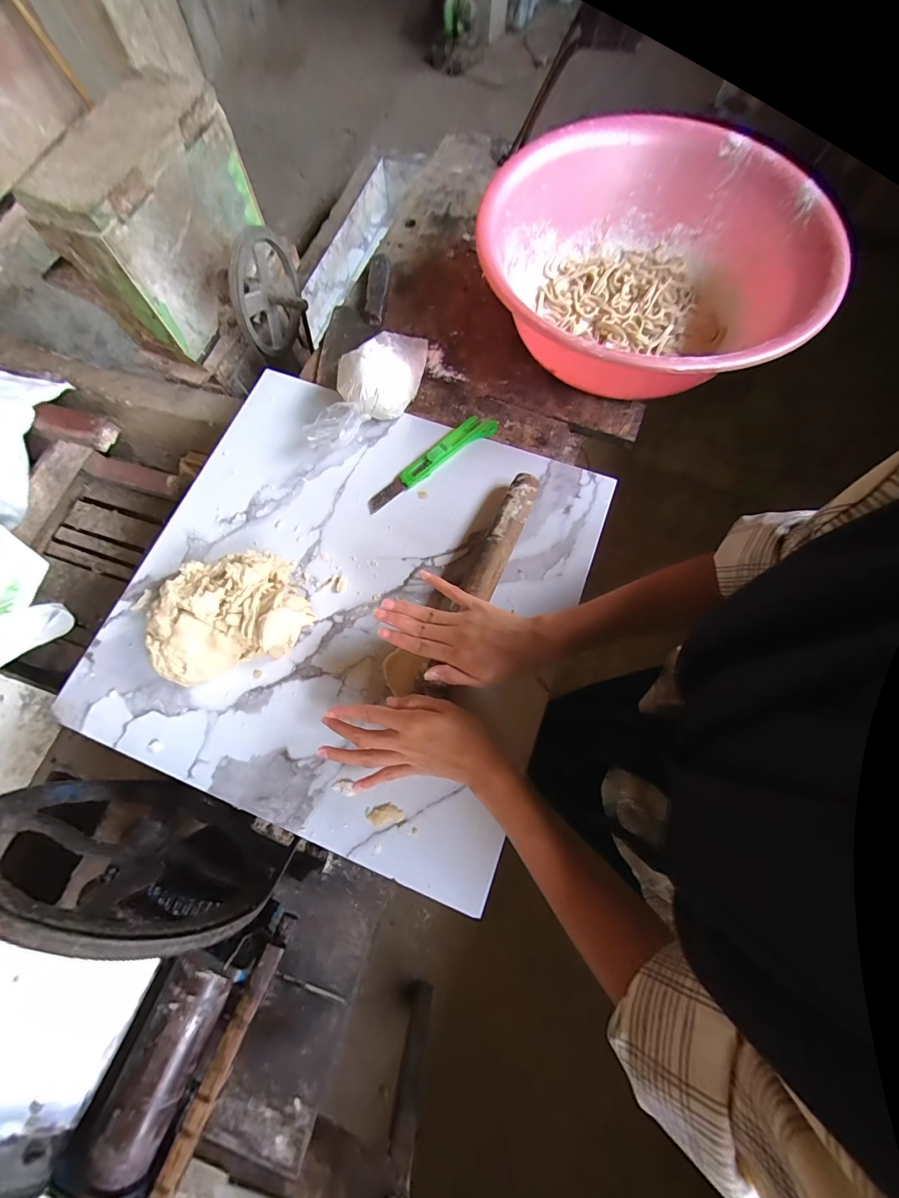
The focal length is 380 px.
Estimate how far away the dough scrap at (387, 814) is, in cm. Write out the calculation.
Edge pixels: (367, 820), (402, 810)
Physical span across the view ≈ 3.6 cm
Span in the image = sqrt((402 - 367)^2 + (820 - 810)^2) = 36 px
Depth = focal length * physical span / span in the image = 380 * 3.6 / 36 = 38.0 cm
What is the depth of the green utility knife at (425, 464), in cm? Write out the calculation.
Edge pixels: (368, 503), (494, 420)
Physical span across the view ≈ 19.0 cm
Span in the image = sqrt((494 - 368)^2 + (503 - 420)^2) = 151 px
Depth = focal length * physical span / span in the image = 380 * 19.0 / 151 = 47.8 cm
